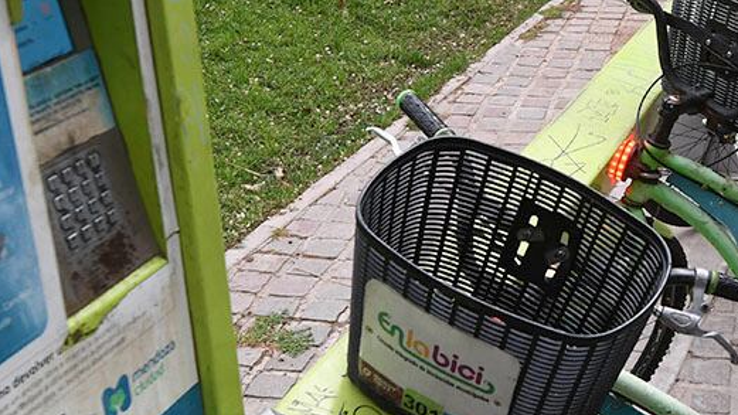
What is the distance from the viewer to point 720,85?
9.96 feet

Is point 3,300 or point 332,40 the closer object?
point 3,300

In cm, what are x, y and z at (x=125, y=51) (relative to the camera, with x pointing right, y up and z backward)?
(-38, 25, -199)

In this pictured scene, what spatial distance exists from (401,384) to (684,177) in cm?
149

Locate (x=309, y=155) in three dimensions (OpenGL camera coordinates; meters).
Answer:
(-0.26, 0.24, -5.57)

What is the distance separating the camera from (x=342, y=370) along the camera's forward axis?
102 inches

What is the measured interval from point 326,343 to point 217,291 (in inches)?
76.7

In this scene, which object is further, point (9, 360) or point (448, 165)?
point (448, 165)

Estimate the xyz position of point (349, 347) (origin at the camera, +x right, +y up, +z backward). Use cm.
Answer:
(-3, -25, -222)

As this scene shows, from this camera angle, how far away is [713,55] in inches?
119

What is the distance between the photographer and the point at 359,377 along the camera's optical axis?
2.18 m

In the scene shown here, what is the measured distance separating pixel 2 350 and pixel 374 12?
5.51m

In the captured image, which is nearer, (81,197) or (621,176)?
(81,197)

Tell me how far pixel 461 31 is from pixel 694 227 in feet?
13.3

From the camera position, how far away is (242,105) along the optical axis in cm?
592

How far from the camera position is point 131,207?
83.1 inches

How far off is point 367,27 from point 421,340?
5167mm

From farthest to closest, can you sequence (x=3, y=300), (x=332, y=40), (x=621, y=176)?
1. (x=332, y=40)
2. (x=621, y=176)
3. (x=3, y=300)

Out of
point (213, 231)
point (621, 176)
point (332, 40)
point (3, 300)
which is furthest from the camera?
point (332, 40)

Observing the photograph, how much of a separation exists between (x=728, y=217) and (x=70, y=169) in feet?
6.24

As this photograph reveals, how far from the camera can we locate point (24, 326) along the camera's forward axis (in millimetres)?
1895

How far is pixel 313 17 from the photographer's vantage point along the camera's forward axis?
22.9 ft

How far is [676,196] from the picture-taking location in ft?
10.6
